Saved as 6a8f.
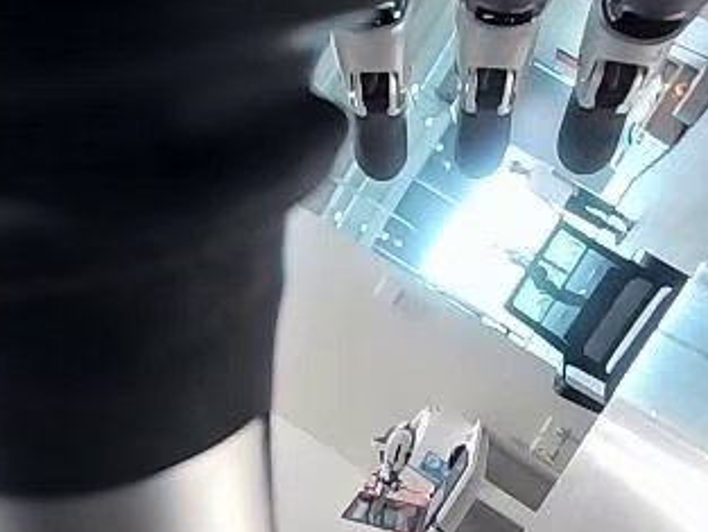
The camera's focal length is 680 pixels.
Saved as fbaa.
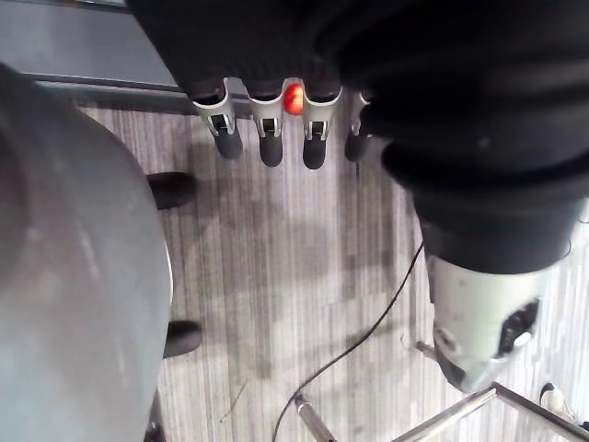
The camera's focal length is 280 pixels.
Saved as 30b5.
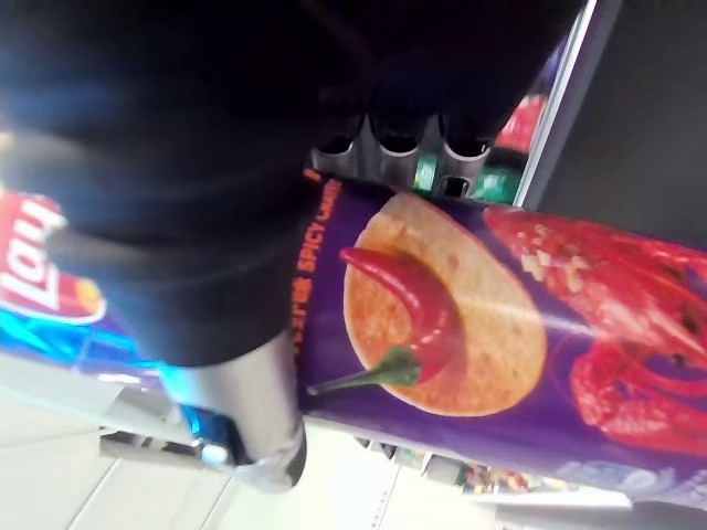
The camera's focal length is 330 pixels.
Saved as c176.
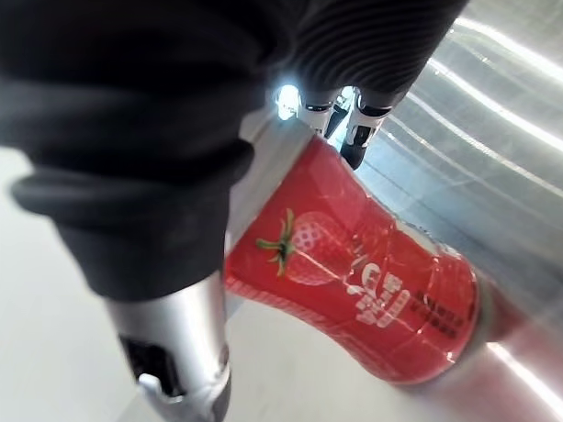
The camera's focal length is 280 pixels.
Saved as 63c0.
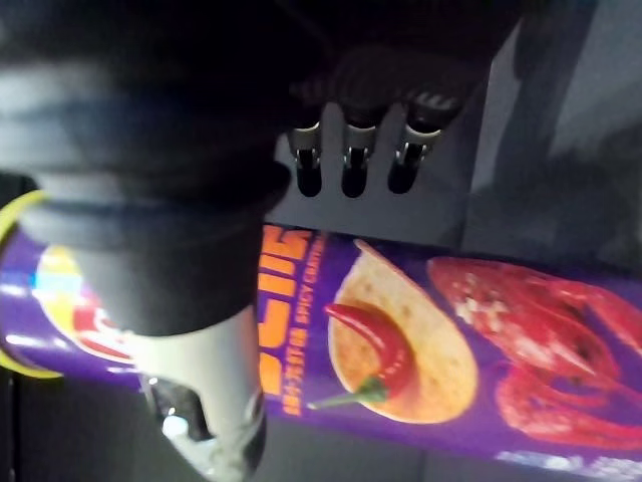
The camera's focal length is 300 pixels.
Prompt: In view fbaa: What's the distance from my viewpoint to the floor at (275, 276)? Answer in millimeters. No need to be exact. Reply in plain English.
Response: I'd estimate 633mm.

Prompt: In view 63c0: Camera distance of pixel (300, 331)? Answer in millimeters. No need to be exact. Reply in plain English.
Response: Somewhere near 89mm.

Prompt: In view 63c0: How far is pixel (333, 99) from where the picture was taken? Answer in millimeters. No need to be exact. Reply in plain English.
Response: Its depth is about 75mm.

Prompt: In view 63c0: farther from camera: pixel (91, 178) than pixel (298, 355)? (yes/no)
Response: no

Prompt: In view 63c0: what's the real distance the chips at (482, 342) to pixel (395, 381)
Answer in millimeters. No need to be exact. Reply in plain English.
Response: 26mm or so.

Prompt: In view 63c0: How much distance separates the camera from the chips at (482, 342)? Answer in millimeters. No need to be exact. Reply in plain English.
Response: Approximately 84mm.

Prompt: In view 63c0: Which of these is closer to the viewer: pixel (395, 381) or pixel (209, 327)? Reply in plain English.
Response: Pixel (209, 327) is closest.

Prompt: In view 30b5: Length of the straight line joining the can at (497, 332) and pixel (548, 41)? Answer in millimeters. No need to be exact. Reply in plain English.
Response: ~62mm

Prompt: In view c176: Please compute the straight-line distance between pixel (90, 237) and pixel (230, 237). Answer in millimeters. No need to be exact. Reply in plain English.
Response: Close to 53mm.

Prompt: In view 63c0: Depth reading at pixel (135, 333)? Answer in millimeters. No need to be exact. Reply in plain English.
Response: About 63mm from the camera.

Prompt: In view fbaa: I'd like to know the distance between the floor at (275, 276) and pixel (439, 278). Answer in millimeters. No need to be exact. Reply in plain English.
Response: Around 566mm.

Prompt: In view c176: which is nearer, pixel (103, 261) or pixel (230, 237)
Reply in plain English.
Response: Pixel (103, 261) is closest.

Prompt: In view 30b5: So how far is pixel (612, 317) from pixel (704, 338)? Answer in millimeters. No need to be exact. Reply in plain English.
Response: The distance is about 23mm.

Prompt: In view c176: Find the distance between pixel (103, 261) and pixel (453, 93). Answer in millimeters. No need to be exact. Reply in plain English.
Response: Around 295mm, point to point.

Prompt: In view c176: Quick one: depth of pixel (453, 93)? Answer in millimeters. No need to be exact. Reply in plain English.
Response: It's 252mm away.

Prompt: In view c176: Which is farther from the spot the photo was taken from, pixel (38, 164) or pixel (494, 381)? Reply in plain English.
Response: Pixel (494, 381) is further.

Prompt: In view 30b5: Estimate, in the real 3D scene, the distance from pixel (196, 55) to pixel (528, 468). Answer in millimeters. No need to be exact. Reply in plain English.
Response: That's roughly 112mm.

